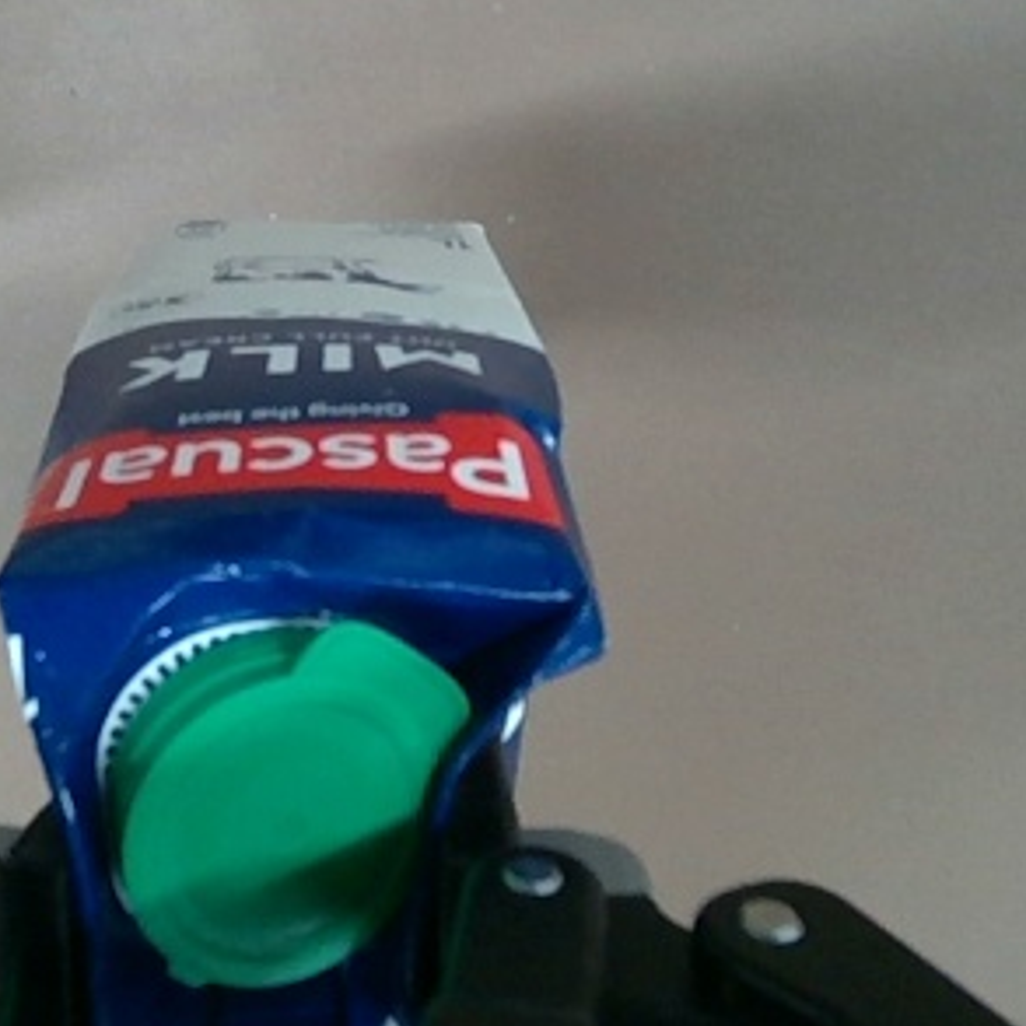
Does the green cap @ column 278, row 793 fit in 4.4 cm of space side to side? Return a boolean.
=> True
